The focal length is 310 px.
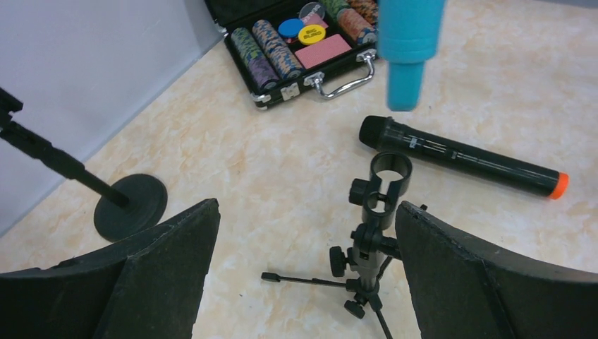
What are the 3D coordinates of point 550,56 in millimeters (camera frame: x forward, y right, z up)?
(468, 383, 175)

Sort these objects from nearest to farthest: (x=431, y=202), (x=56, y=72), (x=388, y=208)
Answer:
1. (x=388, y=208)
2. (x=431, y=202)
3. (x=56, y=72)

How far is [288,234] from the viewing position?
0.393m

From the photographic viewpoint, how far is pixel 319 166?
0.439 m

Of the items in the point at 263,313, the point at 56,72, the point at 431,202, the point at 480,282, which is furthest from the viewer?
the point at 56,72

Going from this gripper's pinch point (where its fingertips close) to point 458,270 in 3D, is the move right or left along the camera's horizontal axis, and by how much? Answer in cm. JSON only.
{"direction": "right", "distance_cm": 4.4}

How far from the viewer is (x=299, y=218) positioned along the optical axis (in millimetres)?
402

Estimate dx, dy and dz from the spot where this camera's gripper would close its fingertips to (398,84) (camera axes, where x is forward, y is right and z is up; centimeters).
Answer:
(2.1, 5.3, 6.7)

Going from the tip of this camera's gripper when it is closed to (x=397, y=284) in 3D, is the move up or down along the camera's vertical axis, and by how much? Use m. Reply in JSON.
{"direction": "down", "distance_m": 0.109}

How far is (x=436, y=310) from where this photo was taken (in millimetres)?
101

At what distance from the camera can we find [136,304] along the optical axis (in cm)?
8.0

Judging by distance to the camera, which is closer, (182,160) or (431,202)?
(431,202)

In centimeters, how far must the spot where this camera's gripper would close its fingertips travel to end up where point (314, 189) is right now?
27.2

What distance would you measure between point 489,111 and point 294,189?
0.995 feet

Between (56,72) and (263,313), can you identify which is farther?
(56,72)

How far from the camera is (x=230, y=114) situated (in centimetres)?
52.5

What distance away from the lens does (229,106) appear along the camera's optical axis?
21.14 inches

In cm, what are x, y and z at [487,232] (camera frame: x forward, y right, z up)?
(35.1, 21.3, -7.3)

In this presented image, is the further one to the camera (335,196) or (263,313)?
(335,196)

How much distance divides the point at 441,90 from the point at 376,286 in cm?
32.5

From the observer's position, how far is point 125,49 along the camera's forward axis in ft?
1.765

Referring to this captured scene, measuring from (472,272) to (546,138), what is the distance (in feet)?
1.407

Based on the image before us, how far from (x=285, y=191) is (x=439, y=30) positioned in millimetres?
306

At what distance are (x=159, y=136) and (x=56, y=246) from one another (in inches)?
8.75

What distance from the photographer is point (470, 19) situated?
0.545 metres

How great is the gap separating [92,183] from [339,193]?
0.319 meters

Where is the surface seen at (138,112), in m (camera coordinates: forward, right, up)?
(0.580, -0.317, 0.109)
